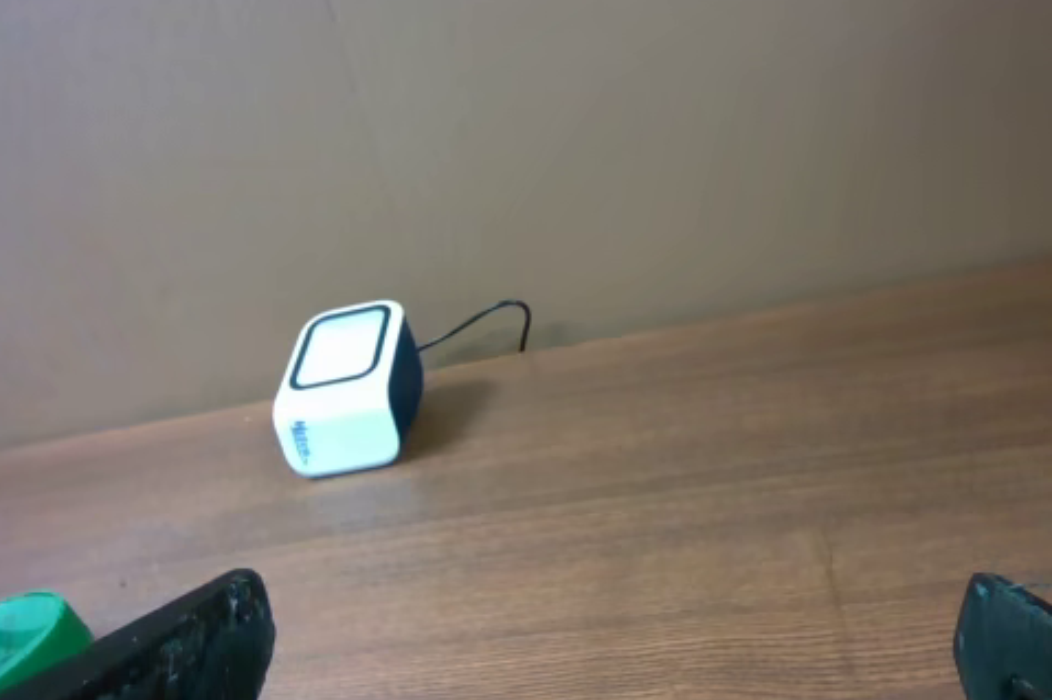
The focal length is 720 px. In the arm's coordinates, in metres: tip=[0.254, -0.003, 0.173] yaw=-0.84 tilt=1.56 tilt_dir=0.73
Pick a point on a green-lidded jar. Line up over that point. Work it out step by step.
Green-lidded jar: pixel (29, 633)
Where the gripper would land: below the picture
Offset right in the picture: about -0.272 m
Offset up in the picture: about 0.140 m
Picture right, in the arm's axes = (cos(yaw), sin(yaw)) = (cos(-0.84), sin(-0.84)) = (0.667, -0.745)
Picture up, in the arm's axes = (-sin(yaw), cos(yaw)) = (0.745, 0.667)
Move = offset right * picture right + offset up * picture up = -0.272 * (0.667, -0.745) + 0.140 * (0.745, 0.667) = (-0.077, 0.296) m
Target = tip + move = (0.254, -0.003) + (-0.077, 0.296) = (0.177, 0.293) m
Length of the move = sqrt((-0.077)^2 + 0.296^2) = 0.306 m
Lined up before moving (within 0.02 m)? 0.306 >= 0.02, so no
